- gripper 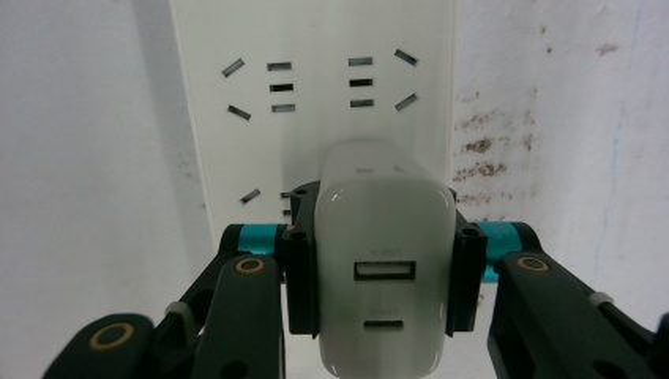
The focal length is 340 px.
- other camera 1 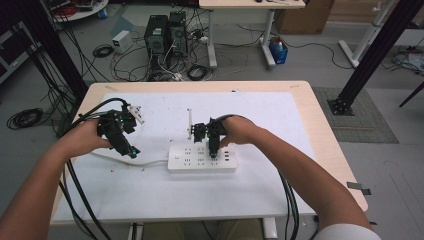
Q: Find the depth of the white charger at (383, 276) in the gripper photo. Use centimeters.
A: 7.7 cm
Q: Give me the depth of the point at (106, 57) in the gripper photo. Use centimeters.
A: 13.0 cm
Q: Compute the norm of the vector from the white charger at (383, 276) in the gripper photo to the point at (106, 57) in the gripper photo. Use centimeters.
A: 13.1 cm
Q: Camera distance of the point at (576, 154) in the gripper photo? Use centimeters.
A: 14.6 cm
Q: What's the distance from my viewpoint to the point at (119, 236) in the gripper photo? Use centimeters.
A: 15.2 cm
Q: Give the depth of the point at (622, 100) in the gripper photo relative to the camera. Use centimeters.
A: 14.0 cm
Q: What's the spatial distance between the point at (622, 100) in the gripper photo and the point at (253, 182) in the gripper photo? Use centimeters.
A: 15.2 cm
